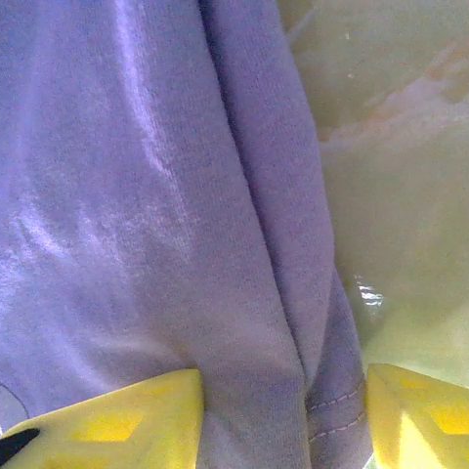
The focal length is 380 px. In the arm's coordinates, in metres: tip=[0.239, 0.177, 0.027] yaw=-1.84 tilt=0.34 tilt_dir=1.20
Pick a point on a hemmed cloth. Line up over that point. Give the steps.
Hemmed cloth: at (158, 196)
Going straight down, the gripper lands at: (284, 384)
Gap right in the picture ≈ -0.027 m
Gap up in the picture ≈ 0.046 m
Picture right, in the arm's axes = (cos(yaw), sin(yaw)) = (cos(-1.84), sin(-1.84)) = (-0.266, -0.964)
Picture up, in the arm's axes = (-sin(yaw), cos(yaw)) = (0.964, -0.266)
Move = gap right * picture right + gap up * picture up = -0.027 * (-0.266, -0.964) + 0.046 * (0.964, -0.266) = (0.052, 0.014) m
New position = tip + move = (0.239, 0.177) + (0.052, 0.014) = (0.291, 0.191) m
Distance to move = sqrt(0.052^2 + 0.014^2) = 0.054 m
Lined up already (within 0.02 m)? 0.054 >= 0.02, so no
